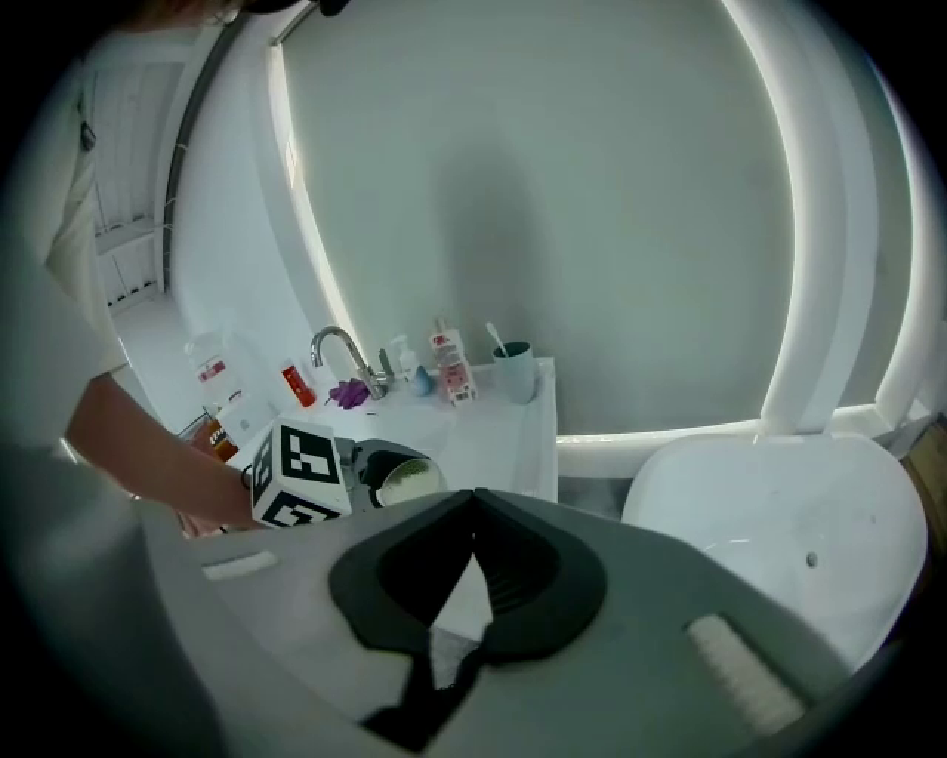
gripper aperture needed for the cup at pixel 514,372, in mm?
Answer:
86 millimetres.
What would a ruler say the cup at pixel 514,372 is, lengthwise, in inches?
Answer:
5.2 inches.
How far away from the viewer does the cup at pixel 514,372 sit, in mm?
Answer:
444 millimetres.
